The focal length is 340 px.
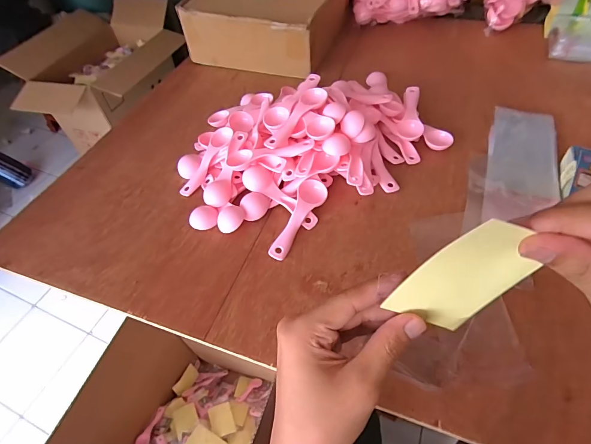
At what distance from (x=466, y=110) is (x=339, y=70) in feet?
0.809

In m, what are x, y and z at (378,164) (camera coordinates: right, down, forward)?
(0.115, -0.080, 0.465)

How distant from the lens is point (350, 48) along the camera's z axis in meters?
0.707

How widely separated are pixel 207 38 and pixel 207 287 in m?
0.523

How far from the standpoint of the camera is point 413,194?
0.443 meters

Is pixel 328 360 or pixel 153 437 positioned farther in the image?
pixel 153 437

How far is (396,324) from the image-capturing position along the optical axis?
21.8 cm

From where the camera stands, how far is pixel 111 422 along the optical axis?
2.743ft

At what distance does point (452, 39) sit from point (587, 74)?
0.804ft

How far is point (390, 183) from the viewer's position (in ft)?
1.466

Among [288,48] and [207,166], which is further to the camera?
[288,48]

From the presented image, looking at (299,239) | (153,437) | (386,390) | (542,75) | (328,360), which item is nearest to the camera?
(328,360)

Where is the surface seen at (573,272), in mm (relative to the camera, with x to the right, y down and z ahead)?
(140, 25, 170)

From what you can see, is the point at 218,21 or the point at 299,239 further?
the point at 218,21

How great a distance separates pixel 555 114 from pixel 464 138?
16.3cm

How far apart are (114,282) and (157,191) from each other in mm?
147

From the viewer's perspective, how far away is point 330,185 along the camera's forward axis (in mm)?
453

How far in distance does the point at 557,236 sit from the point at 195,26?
69.0cm

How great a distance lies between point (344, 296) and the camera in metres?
0.215

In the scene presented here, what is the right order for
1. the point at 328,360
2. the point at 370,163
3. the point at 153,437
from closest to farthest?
the point at 328,360 < the point at 370,163 < the point at 153,437

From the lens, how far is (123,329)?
0.823 m

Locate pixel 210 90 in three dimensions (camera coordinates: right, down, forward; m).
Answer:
(-0.165, -0.255, 0.657)

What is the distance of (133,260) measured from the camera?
16.07 inches
